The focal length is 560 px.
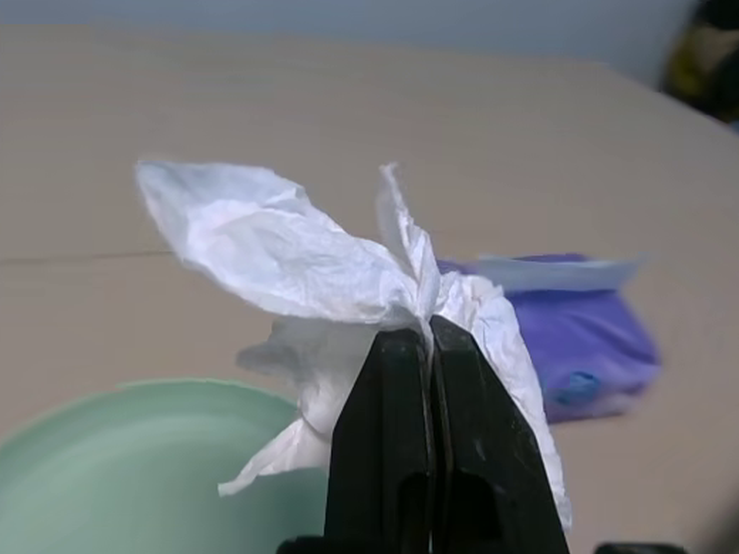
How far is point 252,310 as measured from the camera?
1.238 feet

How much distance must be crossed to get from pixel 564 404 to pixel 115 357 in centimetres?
26.0

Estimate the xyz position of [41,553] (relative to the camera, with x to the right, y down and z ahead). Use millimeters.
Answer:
(-130, 110, 219)

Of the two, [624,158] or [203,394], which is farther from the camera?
[624,158]

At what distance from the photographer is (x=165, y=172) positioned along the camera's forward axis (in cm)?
12.5

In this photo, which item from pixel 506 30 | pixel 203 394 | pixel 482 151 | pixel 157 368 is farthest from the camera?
pixel 506 30

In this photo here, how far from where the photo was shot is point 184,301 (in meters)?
0.373

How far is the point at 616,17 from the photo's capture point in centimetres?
158.7

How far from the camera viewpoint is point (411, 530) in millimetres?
76

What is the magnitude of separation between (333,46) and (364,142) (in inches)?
15.60

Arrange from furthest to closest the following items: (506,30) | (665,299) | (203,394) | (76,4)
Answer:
1. (506,30)
2. (76,4)
3. (665,299)
4. (203,394)

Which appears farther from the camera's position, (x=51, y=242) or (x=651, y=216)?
(x=651, y=216)

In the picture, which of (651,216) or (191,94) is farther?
(191,94)

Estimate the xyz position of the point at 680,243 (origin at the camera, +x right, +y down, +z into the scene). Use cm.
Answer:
(30.7, -3.3, 54.8)

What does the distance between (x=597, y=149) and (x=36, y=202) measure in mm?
642

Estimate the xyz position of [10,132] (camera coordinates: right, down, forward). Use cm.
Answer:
(-34.4, -13.9, 52.8)

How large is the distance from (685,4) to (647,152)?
1.200 meters

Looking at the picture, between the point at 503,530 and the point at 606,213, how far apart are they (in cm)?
56.7

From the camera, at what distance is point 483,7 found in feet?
4.796

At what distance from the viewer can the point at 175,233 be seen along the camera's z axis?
0.402 feet

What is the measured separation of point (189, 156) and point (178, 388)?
322mm

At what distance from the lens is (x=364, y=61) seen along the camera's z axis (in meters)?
0.890

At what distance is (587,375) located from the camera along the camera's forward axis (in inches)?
12.02
